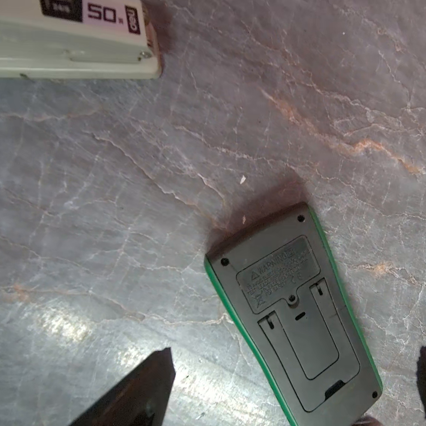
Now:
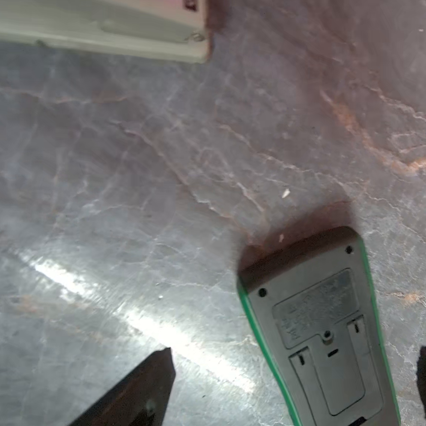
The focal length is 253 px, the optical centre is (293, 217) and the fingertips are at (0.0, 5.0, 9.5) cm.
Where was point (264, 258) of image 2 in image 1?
[229, 237]
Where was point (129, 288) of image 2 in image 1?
[108, 273]
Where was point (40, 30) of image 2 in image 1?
[22, 65]
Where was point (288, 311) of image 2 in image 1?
[251, 278]
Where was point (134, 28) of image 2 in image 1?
[94, 54]
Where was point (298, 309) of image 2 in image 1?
[261, 276]
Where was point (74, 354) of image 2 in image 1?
[62, 338]
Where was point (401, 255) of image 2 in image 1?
[362, 229]
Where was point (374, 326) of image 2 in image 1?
[337, 289]
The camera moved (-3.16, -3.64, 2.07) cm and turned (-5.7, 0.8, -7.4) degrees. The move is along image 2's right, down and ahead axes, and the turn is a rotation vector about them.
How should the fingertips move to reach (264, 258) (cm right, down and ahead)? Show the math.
In image 1: (229, 237)
Lens distortion: small
With the camera's turn undone = (229, 237) rotated by (5.7, -0.8, 7.4) degrees = (225, 203)
Parallax in y = 203 − 258 = -55 px
Pixels from centre = 203 − 217 = -14 px
Depth = (focal length × move down − pixels from centre × move ahead) ÷ parallax = (253 × (-3.64) − (-14) × 2.07) ÷ (-55) = (-920.92 − (-28.98)) ÷ (-55) = -891.94 ÷ (-55) = 16.2 cm
Right of the camera ≈ -1.8 cm
Down from the camera ≈ 2.4 cm
Offset = (right, down, depth) − fingertips = (-1.8, 2.4, 16.2) − (0.0, 5.0, 9.5) = (-1.8, -2.6, 6.7) cm
Between the fingers? no
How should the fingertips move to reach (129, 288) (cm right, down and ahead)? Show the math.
In image 1: (108, 273)
Lens distortion: small
With the camera's turn undone = (108, 273) rotated by (5.7, -0.8, 7.4) degrees = (101, 223)
Parallax in y = 223 − 288 = -65 px
Pixels from centre = 223 − 217 = 6 px
Depth = (focal length × move down − pixels from centre × move ahead) ÷ parallax = (253 × (-3.64) − 6 × 2.07) ÷ (-65) = (-920.92 − 12.42) ÷ (-65) = -933.34 ÷ (-65) = 14.4 cm
Right of the camera ≈ -9.3 cm
Down from the camera ≈ 3.8 cm
Offset = (right, down, depth) − fingertips = (-9.3, 3.8, 14.4) − (0.0, 5.0, 9.5) = (-9.3, -1.2, 4.9) cm
Between the fingers? no
